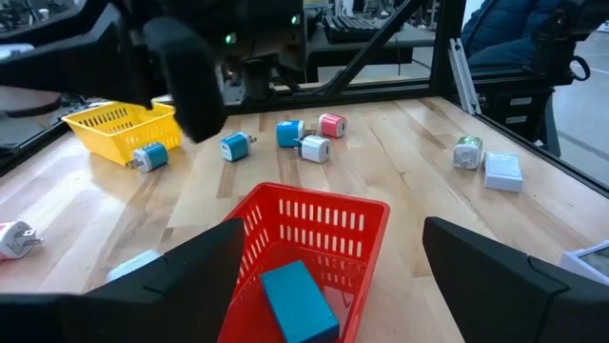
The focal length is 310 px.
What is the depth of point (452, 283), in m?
0.088
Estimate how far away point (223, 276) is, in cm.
8.6
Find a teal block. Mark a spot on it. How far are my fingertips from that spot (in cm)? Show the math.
Where the fingertips would meet: at (335, 228), depth: about 11.0 cm
Teal block: at (300, 300), depth: about 20.9 cm
Forward = object depth - fingertip depth = 20.9 - 11.0 = 9.9 cm
Right of the fingertips: about -1.5 cm
Down from the fingertips: about 6.7 cm
Distance = sqrt(forward^2 + right^2 + down^2) = sqrt(9.9^2 + (-1.5)^2 + 6.7^2) = 12.0 cm
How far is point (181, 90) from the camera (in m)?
0.158
